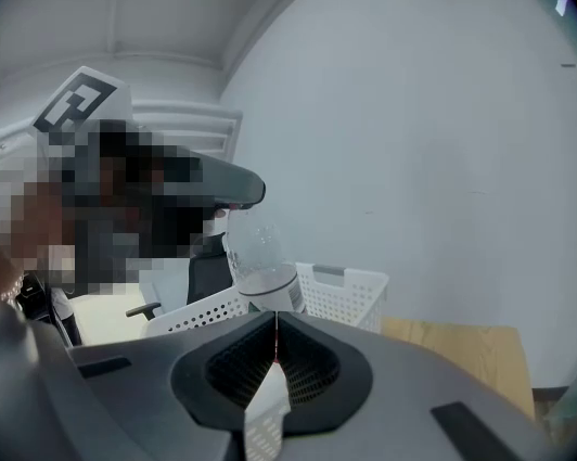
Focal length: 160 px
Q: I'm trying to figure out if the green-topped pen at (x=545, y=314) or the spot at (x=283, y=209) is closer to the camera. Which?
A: Not in view
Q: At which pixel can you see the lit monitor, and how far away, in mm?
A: Not in this picture
Q: Which is nearer to us in this shot, the spot at (x=189, y=138) or the spot at (x=204, y=107)?
A: spot at (x=204, y=107)
